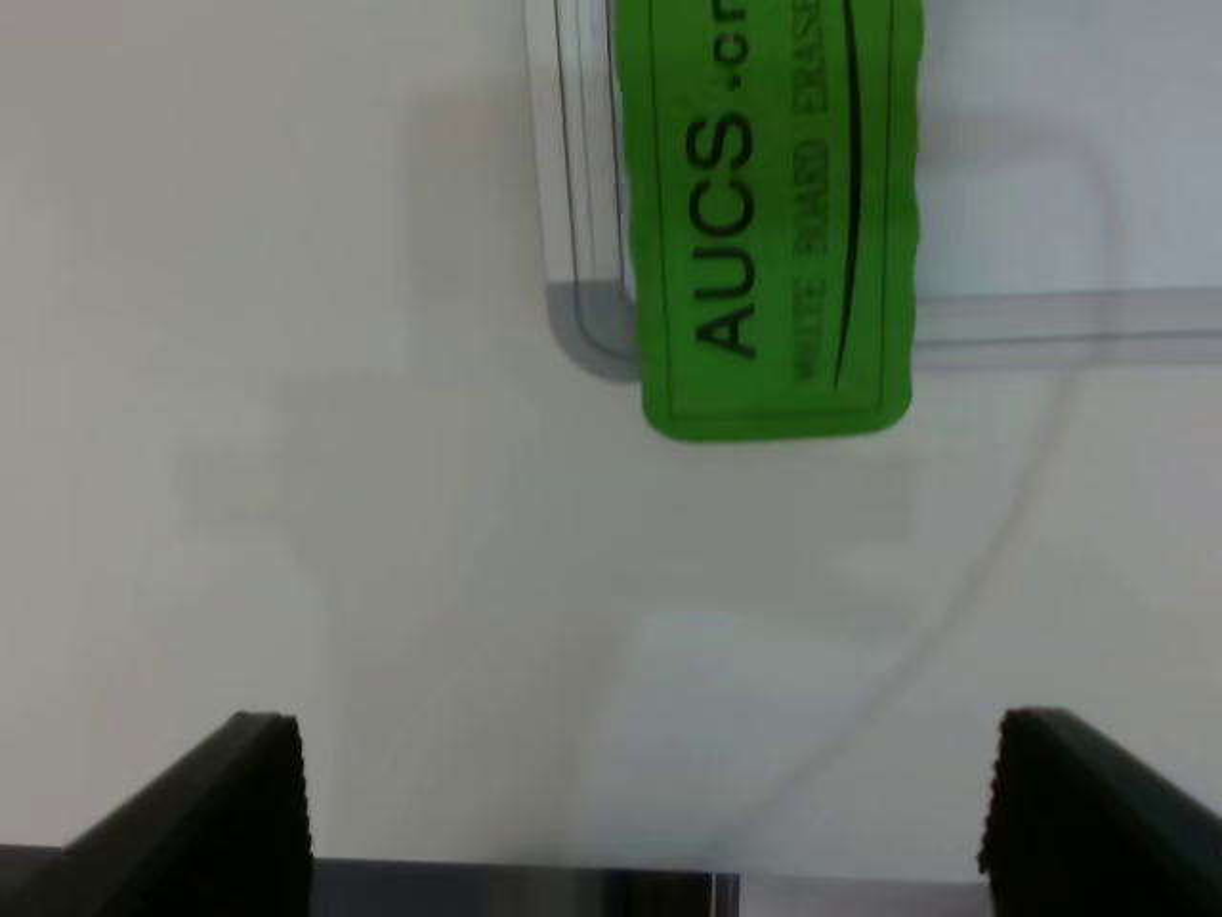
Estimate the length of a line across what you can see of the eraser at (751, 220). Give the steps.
True size: about 5.6 cm
Edge pixels: (631, 220), (919, 220)
Size in the image = 919 - 631 = 288 px
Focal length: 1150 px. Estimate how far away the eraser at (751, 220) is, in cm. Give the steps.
Distance from the camera = focal length * true size / size in the image = 1150 * 5.6 / 288 = 22.4 cm
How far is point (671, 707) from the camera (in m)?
0.316
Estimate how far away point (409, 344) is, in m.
0.275
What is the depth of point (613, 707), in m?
0.318
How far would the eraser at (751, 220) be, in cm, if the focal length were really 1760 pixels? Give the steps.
Distance from the camera = focal length * true size / size in the image = 1760 * 5.6 / 288 = 34.2 cm
